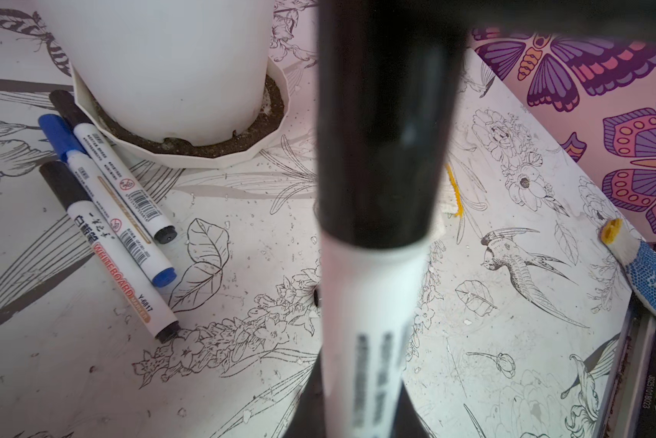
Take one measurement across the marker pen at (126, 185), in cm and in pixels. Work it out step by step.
Actual size ≈ 14.2 cm
Edges: (53, 91), (170, 240)
Size in pixels = √((170 − 53)² + (240 − 91)²) = 189 px
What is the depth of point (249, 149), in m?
0.219
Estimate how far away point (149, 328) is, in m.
0.154
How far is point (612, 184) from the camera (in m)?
0.474
